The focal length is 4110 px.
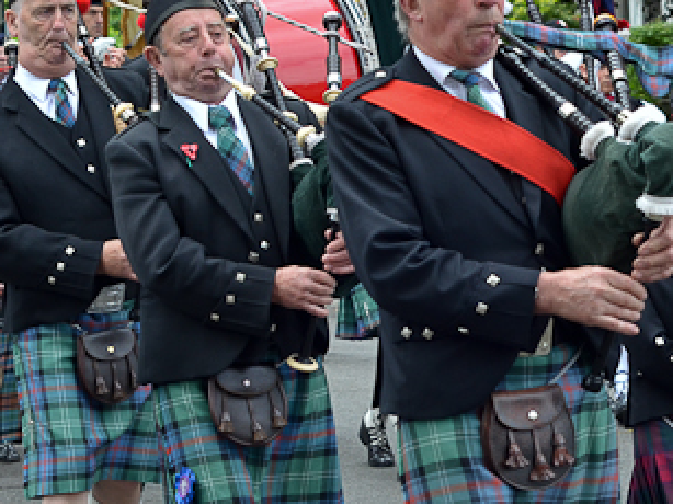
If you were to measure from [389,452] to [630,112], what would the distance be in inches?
411

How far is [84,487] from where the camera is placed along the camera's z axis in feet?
36.5

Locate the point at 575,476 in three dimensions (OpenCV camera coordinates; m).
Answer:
(0.46, 0.43, 7.84)

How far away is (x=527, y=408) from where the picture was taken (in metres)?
7.65

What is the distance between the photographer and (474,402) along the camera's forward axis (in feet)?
25.0

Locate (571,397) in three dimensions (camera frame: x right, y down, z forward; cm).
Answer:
(45, 28, 783)

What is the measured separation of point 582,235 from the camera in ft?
24.7

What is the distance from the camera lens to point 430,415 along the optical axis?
25.1 ft

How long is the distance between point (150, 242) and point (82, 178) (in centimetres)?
177

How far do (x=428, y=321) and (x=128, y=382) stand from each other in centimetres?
372

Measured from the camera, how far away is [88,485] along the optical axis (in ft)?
36.6

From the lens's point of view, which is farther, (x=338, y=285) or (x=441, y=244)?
(x=338, y=285)

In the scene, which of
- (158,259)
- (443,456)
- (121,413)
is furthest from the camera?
(121,413)

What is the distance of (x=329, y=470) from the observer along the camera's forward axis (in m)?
9.94

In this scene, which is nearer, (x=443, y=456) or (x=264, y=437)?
(x=443, y=456)

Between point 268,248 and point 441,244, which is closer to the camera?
point 441,244

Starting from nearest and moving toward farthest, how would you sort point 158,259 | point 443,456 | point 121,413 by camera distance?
1. point 443,456
2. point 158,259
3. point 121,413

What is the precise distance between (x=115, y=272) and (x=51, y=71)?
2.66 feet

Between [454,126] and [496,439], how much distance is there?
59cm

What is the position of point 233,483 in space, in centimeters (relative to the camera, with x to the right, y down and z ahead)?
(-24, 54, 953)

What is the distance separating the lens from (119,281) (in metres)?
11.3

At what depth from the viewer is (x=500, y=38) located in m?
7.99

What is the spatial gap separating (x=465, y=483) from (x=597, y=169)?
0.66 meters
